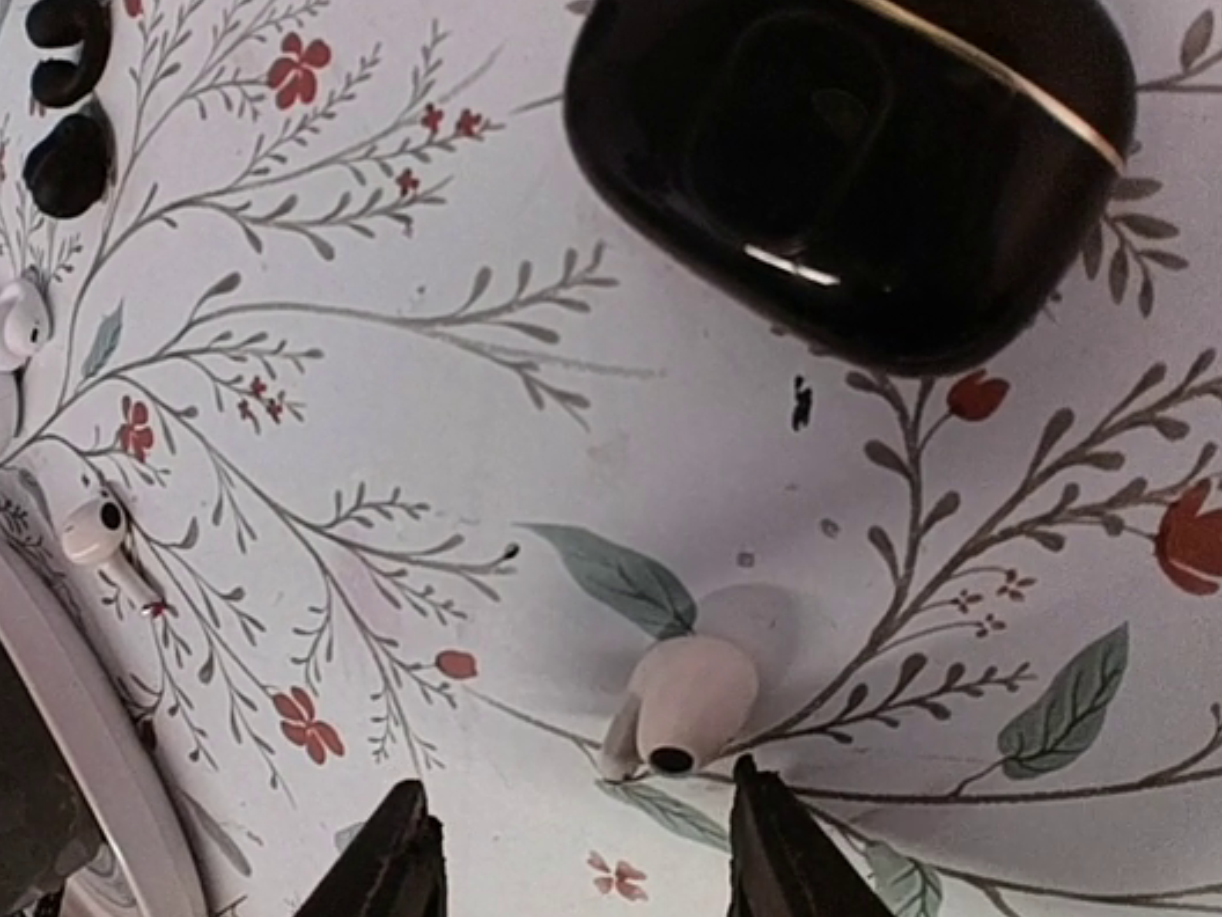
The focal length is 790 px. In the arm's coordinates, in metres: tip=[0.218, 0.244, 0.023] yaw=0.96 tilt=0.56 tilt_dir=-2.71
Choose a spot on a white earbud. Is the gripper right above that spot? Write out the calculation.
White earbud: pixel (12, 329)
Where the gripper would land: (624, 765)
Offset right in the image: about -0.158 m
Offset up in the image: about 0.062 m
Image right, in the arm's axes = (cos(yaw), sin(yaw)) = (cos(0.96), sin(0.96)) = (0.574, 0.819)
Image up, in the arm's axes = (-sin(yaw), cos(yaw)) = (-0.819, 0.574)
Move = offset right * image right + offset up * image up = -0.158 * (0.574, 0.819) + 0.062 * (-0.819, 0.574) = (-0.141, -0.094) m
New position = tip + move = (0.218, 0.244) + (-0.141, -0.094) = (0.077, 0.150) m
Distance to move = sqrt((-0.141)^2 + (-0.094)^2) = 0.169 m
Lined up (within 0.02 m)? 0.169 >= 0.02, so no
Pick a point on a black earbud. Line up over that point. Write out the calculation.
Black earbud: pixel (65, 19)
Where the gripper would land: (624, 765)
Offset right in the image: about -0.128 m
Offset up in the image: about 0.132 m
Image right, in the arm's axes = (cos(yaw), sin(yaw)) = (cos(0.96), sin(0.96)) = (0.574, 0.819)
Image up, in the arm's axes = (-sin(yaw), cos(yaw)) = (-0.819, 0.574)
Move = offset right * image right + offset up * image up = -0.128 * (0.574, 0.819) + 0.132 * (-0.819, 0.574) = (-0.182, -0.029) m
New position = tip + move = (0.218, 0.244) + (-0.182, -0.029) = (0.036, 0.215) m
Distance to move = sqrt((-0.182)^2 + (-0.029)^2) = 0.184 m
Lined up before moving (within 0.02 m)? 0.184 >= 0.02, so no
